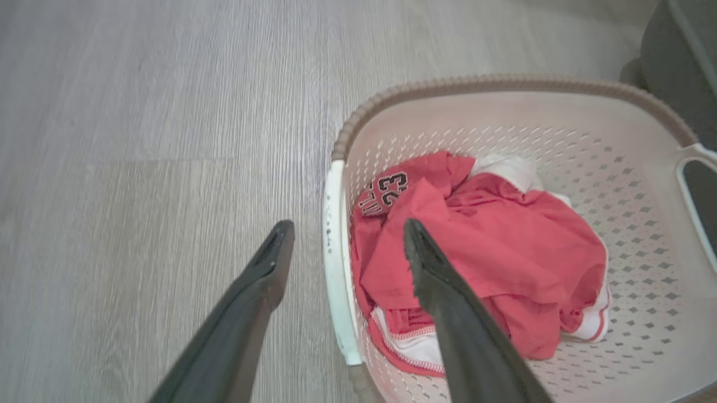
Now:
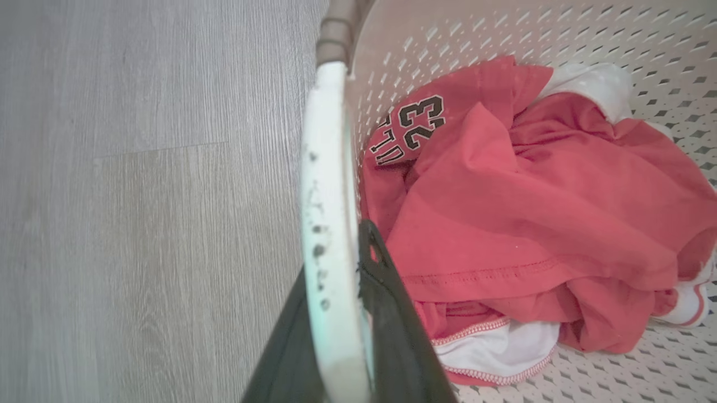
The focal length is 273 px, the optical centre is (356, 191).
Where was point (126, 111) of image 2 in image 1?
[132, 118]
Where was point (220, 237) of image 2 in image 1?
[213, 265]
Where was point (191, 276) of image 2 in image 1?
[172, 310]
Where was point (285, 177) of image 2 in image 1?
[296, 202]
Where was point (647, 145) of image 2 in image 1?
moved
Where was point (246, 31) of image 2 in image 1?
[271, 49]
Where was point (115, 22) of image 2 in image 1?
[137, 30]
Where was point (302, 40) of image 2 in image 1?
[328, 62]
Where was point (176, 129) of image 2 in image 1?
[182, 140]
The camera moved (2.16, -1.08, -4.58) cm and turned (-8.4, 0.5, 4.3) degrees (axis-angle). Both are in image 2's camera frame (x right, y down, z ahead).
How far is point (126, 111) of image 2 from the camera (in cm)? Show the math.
In image 1: (132, 118)
Lens distortion: small
With the camera's turn undone = (132, 118) rotated by (8.4, -0.5, -4.3) degrees = (110, 91)
Disparity in y = 91 − 111 = -20 px
Pixels from centre = 91 − 191 = -100 px
Depth = (focal length × move down − pixels from centre × move ahead) ÷ disparity = (273 × (-1.08) − (-100) × (-4.58)) ÷ (-20) = (-294.84 − 458) ÷ (-20) = -752.84 ÷ (-20) = 37.6 cm
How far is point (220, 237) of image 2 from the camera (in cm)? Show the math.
In image 1: (213, 265)
Lens distortion: small
With the camera's turn undone = (213, 265) rotated by (8.4, -0.5, -4.3) degrees = (219, 234)
Disparity in y = 234 − 237 = -3 px, too small to triangulate
Depth ≈ 35.0 cm
